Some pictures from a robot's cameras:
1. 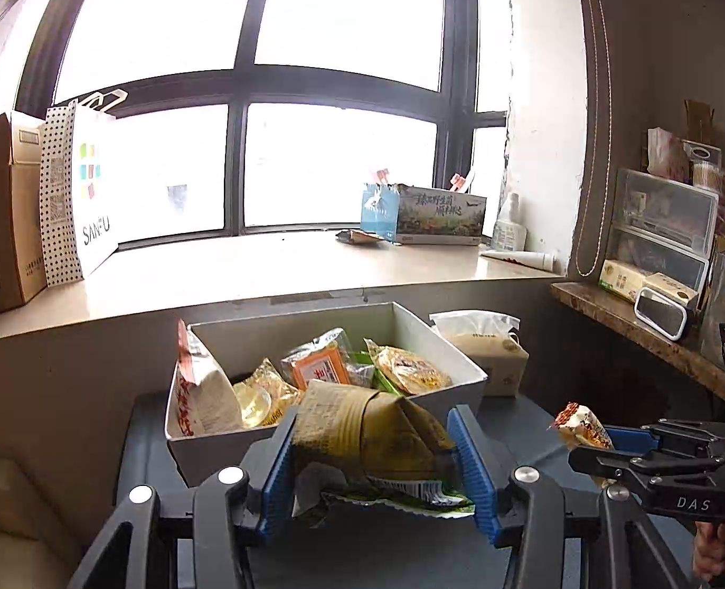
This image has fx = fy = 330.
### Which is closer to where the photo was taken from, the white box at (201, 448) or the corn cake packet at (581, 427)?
Should be the corn cake packet.

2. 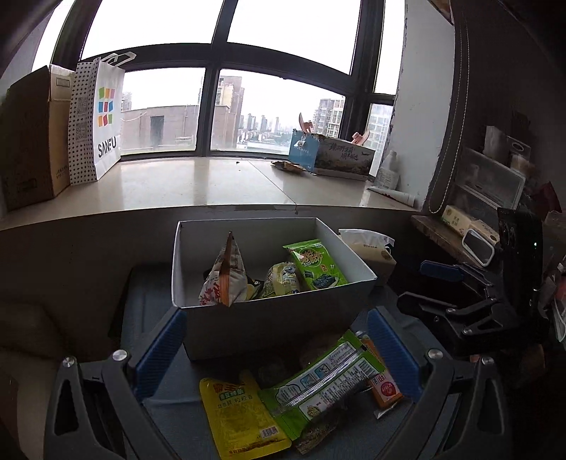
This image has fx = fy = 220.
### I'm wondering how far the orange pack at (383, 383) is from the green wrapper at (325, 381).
Roughly 0.116 m.

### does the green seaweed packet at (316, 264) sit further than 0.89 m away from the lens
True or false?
False.

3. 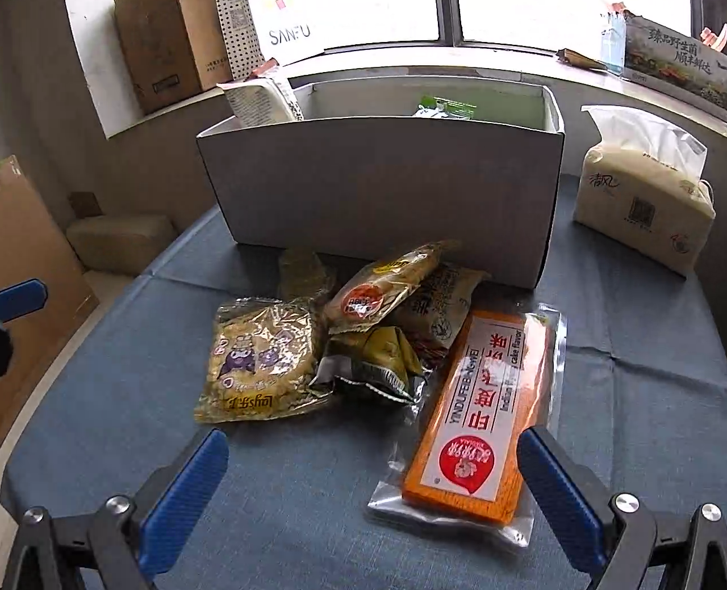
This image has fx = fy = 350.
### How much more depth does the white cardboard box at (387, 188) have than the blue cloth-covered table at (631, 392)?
Roughly 0.069 m.

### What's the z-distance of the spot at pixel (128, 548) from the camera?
Approximately 0.044 m.

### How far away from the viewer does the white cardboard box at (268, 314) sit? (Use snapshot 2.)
Around 0.257 m.

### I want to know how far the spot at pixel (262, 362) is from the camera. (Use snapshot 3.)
Roughly 0.198 m.

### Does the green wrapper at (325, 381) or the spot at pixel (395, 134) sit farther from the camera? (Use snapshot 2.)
My answer is the spot at pixel (395, 134).

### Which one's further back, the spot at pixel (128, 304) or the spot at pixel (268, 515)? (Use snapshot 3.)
the spot at pixel (128, 304)

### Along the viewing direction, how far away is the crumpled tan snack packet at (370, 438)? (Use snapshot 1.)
Around 0.093 m.

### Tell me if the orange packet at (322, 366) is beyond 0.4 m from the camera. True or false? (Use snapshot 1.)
False.

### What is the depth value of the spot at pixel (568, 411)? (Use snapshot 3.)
Roughly 0.164 m.

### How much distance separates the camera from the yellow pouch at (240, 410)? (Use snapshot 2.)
Depth: 0.202 m.

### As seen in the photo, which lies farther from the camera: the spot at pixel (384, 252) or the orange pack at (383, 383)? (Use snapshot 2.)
The spot at pixel (384, 252), I'd say.

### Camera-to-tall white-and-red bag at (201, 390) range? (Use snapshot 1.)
0.229 m or so.

